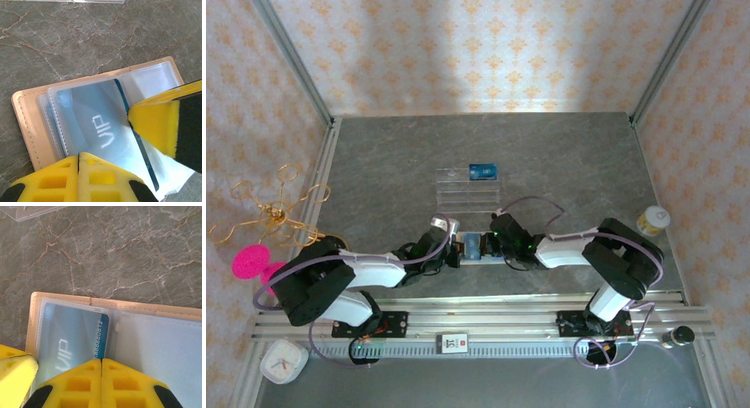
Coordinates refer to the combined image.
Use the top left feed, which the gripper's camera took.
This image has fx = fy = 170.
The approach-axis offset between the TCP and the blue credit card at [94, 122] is 2.7 cm.
